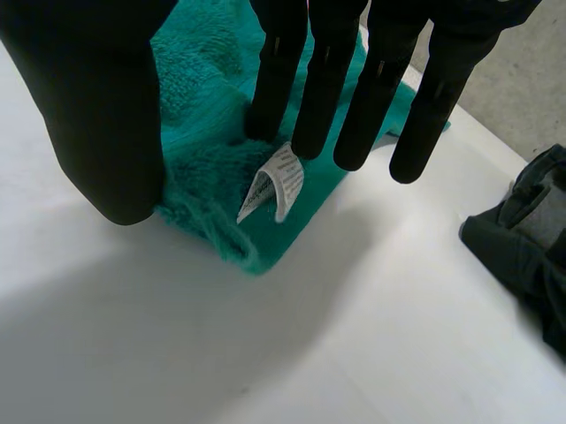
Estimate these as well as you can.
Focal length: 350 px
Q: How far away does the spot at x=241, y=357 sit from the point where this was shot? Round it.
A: Approx. 11 centimeters.
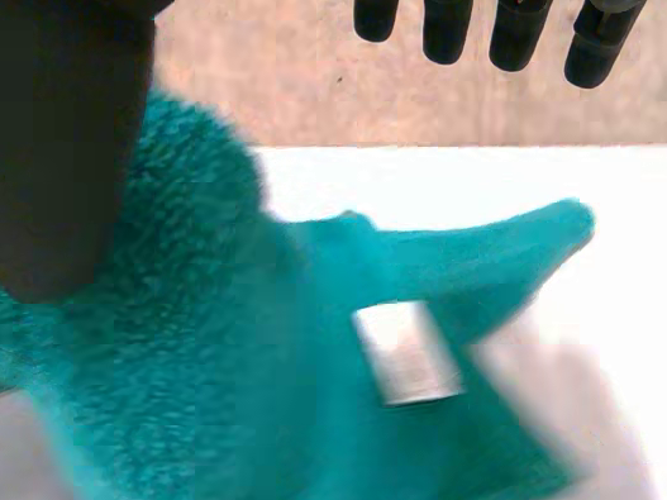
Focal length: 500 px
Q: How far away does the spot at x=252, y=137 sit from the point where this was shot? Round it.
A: Approx. 83 centimeters.
